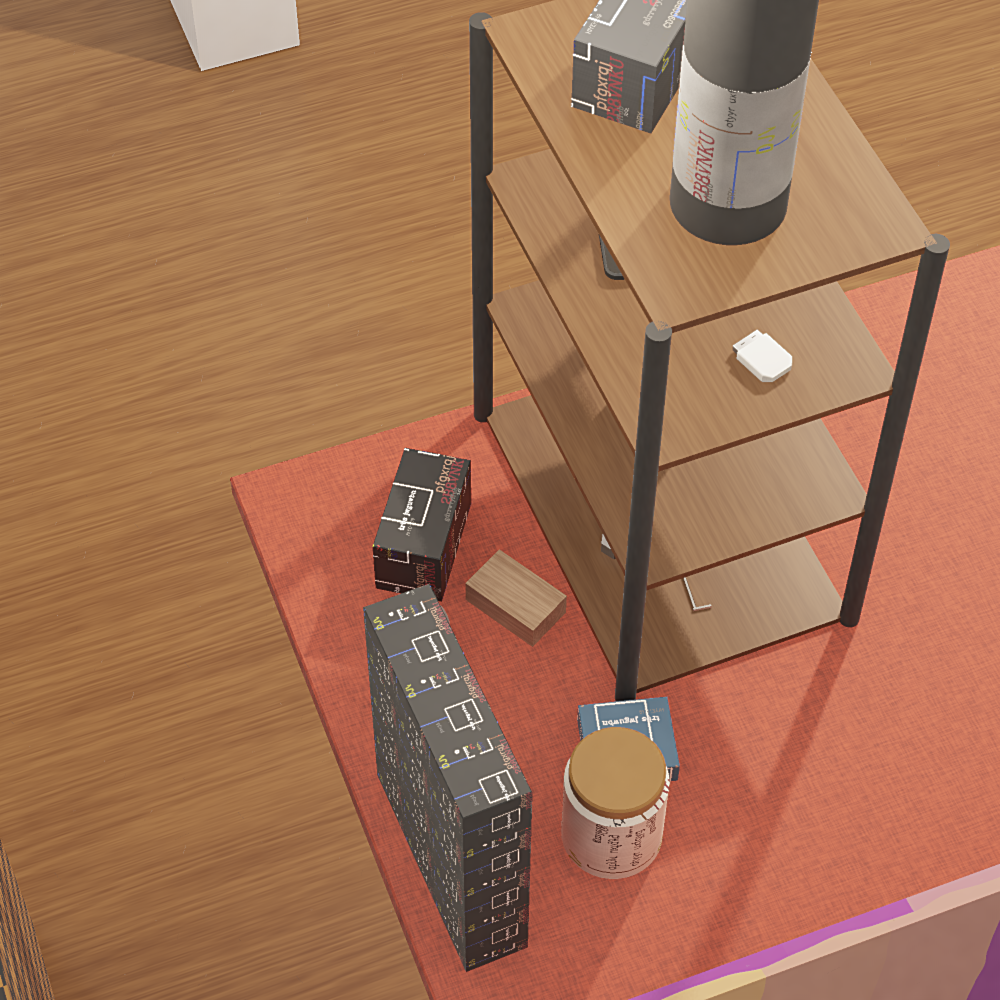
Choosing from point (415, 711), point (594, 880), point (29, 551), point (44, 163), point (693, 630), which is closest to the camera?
point (415, 711)

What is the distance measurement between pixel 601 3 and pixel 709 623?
2.026ft

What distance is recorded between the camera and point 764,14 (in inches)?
59.36

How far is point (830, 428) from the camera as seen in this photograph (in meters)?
2.239

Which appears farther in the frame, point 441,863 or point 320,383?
point 320,383

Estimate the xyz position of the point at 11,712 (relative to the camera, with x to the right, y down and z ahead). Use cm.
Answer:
(-62.4, 27.1, 294.3)

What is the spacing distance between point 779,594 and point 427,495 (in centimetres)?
33.6

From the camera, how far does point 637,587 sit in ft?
6.232

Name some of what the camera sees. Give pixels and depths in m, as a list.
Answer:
- jar (614, 803): 1.867 m

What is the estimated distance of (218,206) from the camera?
3449mm

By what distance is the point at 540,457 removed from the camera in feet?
7.245

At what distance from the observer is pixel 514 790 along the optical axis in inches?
66.95

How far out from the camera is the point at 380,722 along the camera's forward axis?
1901 millimetres

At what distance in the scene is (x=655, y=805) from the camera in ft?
6.182

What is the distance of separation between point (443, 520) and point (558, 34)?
0.480 meters

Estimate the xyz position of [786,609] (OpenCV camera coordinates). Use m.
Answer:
(0.262, 0.100, 2.109)

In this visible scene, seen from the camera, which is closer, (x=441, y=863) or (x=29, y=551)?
(x=441, y=863)

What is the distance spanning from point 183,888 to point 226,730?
22.3cm
